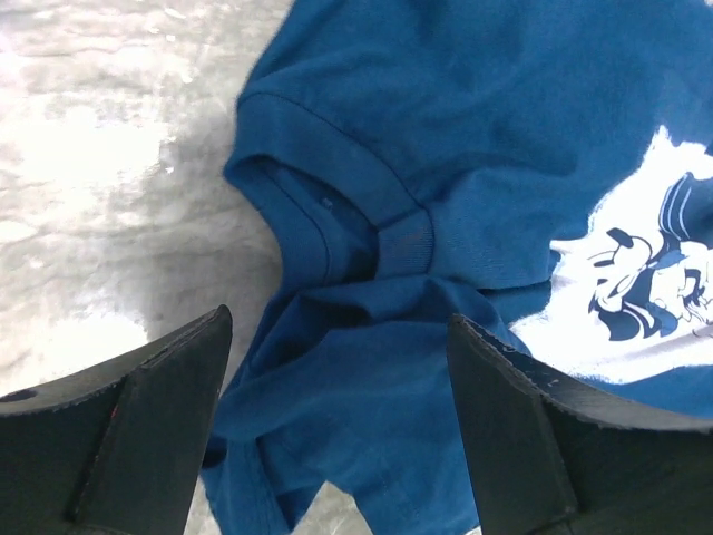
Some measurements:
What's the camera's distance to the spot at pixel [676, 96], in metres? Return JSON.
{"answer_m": 0.174}
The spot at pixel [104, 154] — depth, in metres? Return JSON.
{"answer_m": 0.154}
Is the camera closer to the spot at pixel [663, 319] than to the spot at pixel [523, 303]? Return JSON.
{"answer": false}
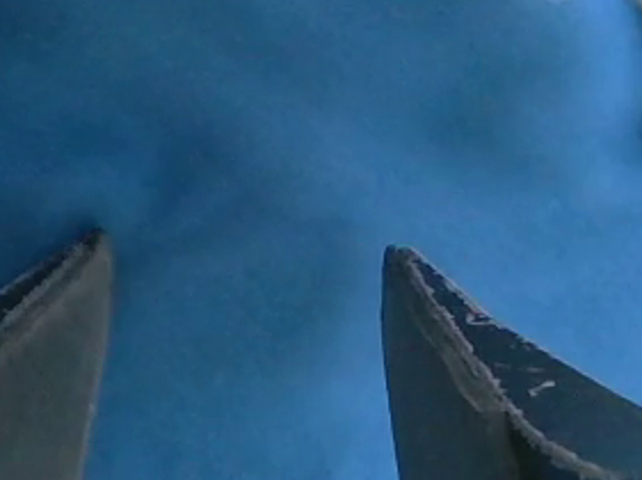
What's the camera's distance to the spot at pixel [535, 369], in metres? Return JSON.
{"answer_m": 0.095}
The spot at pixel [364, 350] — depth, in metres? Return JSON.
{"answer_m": 0.183}
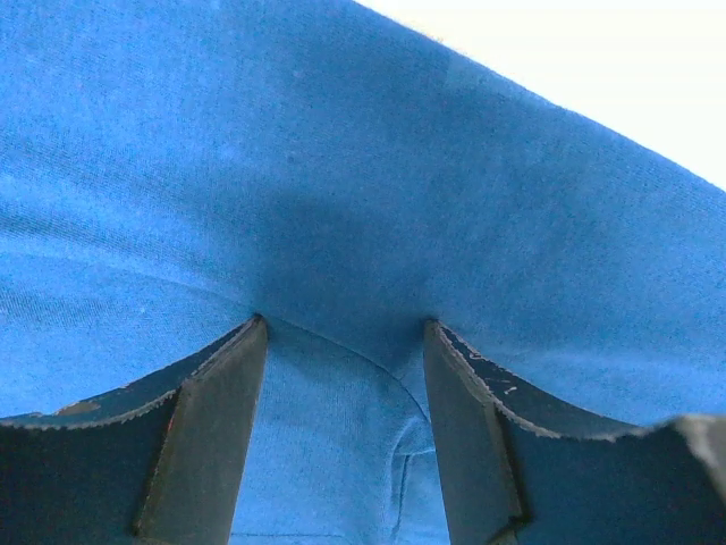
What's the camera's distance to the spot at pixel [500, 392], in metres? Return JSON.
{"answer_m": 0.086}
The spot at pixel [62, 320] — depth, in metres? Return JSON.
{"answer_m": 0.144}
